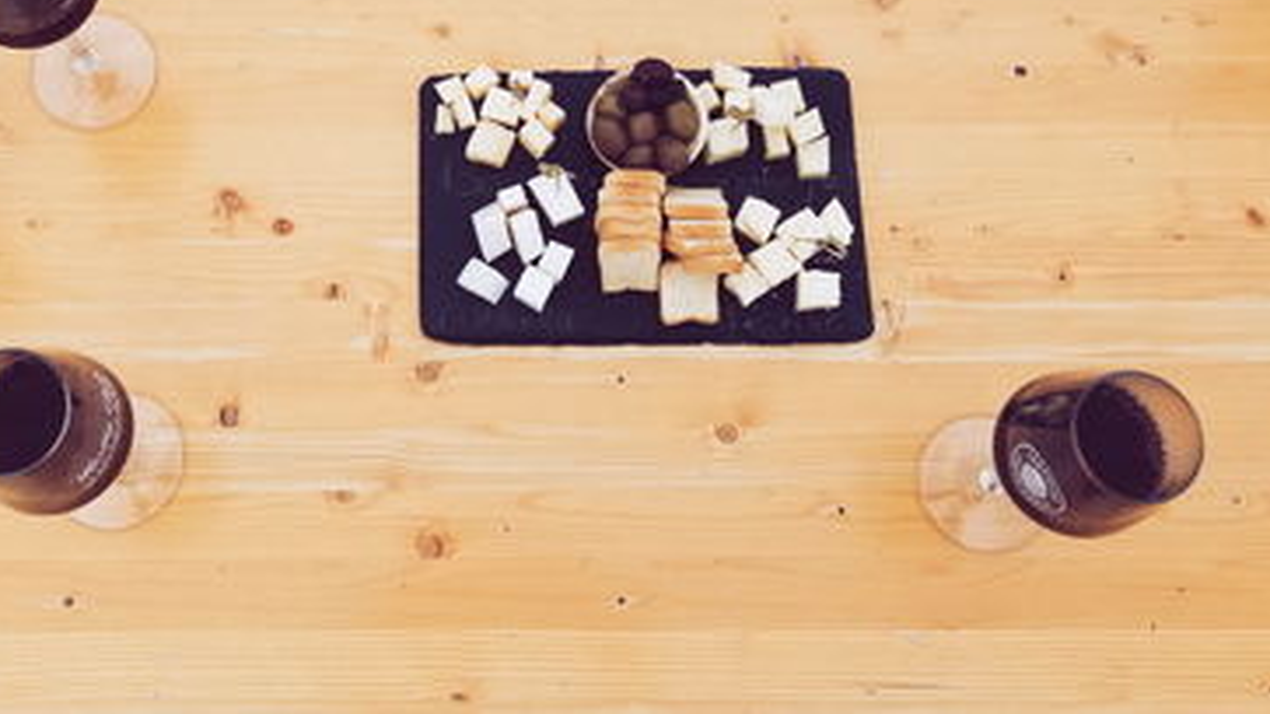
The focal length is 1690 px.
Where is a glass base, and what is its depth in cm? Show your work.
Location: (970, 488)
Edge pixels: (939, 428), (998, 551)
Span in the image = √((998 − 939)² + (551 − 428)²) = 136 px
True span ≈ 7.4 cm
Depth = focal length × true span ÷ span in the image = 1690 × 7.4 ÷ 136 = 92.0 cm
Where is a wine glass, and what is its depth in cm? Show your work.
Location: (1061, 460)
Edge pixels: (921, 498), (1198, 421)
Span in the image = √((1198 − 921)² + (498 − 421)²) = 288 px
True span ≈ 13.8 cm
Depth = focal length × true span ÷ span in the image = 1690 × 13.8 ÷ 288 = 81.0 cm
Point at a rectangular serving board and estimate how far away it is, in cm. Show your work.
Location: (582, 278)
Edge pixels: (418, 243), (862, 225)
Span in the image = √((862 − 418)² + (243 − 225)²) = 444 px
True span ≈ 25.2 cm
Depth = focal length × true span ÷ span in the image = 1690 × 25.2 ÷ 444 = 95.9 cm
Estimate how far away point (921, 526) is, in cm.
91.5
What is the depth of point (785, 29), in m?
1.011
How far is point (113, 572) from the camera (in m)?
0.914
